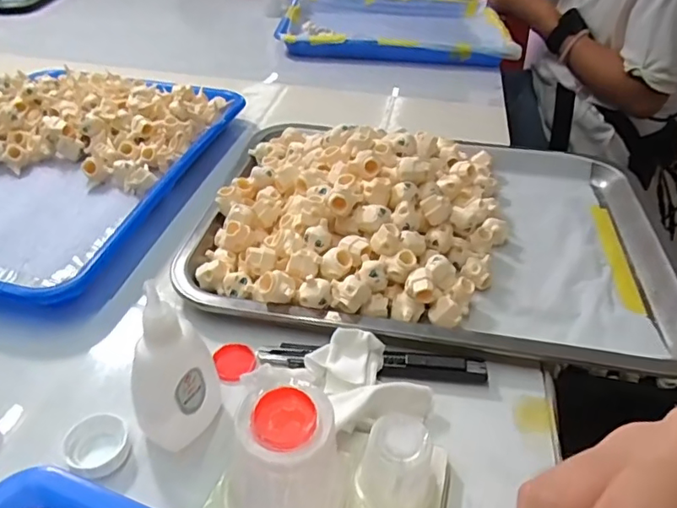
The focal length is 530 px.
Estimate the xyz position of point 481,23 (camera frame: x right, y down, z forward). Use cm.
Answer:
(23.4, -37.7, 86.7)

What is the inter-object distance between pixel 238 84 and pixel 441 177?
1.122 ft

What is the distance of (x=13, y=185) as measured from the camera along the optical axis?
44.4cm

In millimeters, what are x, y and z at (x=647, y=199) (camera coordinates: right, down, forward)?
(594, -105, 1020)

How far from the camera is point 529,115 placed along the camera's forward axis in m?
0.977

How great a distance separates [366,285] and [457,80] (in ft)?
1.583

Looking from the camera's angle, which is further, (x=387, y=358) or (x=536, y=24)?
(x=536, y=24)

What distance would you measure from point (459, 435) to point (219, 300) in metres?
0.166

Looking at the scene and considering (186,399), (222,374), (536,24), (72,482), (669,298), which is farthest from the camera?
(536,24)

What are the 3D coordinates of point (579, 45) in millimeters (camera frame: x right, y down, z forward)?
(388, -337, 855)

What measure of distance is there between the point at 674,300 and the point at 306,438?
29.0 cm

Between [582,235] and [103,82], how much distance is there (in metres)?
0.475

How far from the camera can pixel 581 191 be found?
1.579ft

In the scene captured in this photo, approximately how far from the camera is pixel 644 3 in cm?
77.1

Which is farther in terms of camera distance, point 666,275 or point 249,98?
point 249,98

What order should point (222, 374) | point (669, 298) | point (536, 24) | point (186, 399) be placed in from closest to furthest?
point (186, 399)
point (222, 374)
point (669, 298)
point (536, 24)

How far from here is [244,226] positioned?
0.370 m

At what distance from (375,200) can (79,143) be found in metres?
0.282

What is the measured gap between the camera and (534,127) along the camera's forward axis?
976 mm

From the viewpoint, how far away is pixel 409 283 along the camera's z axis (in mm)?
336

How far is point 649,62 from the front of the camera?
79.0cm

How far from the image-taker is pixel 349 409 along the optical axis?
0.893 ft

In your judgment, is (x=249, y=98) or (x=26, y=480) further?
(x=249, y=98)
